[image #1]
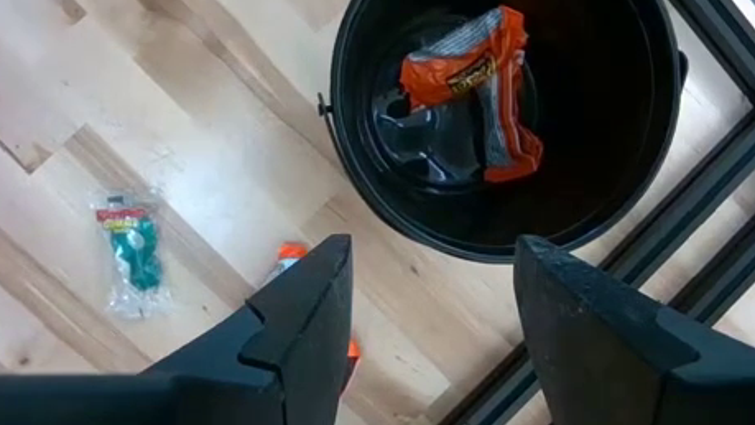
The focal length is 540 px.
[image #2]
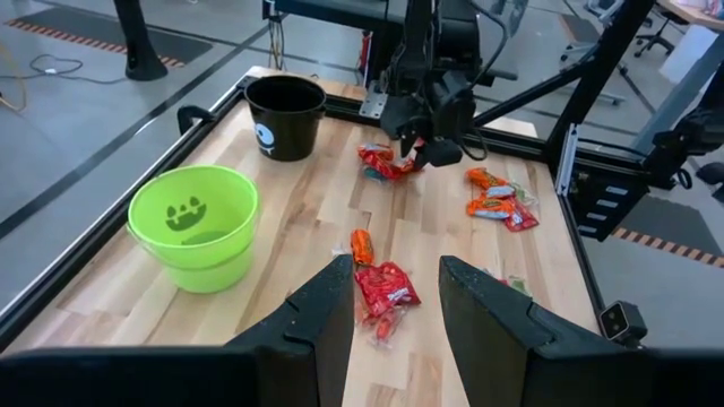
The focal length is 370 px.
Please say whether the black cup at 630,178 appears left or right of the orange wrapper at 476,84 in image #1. right
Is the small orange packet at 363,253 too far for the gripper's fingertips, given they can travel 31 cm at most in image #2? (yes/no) yes
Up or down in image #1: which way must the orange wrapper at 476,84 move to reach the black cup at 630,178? down
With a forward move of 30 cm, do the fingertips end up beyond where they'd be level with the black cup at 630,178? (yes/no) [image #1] yes
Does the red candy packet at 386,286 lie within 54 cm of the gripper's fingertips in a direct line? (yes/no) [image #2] yes
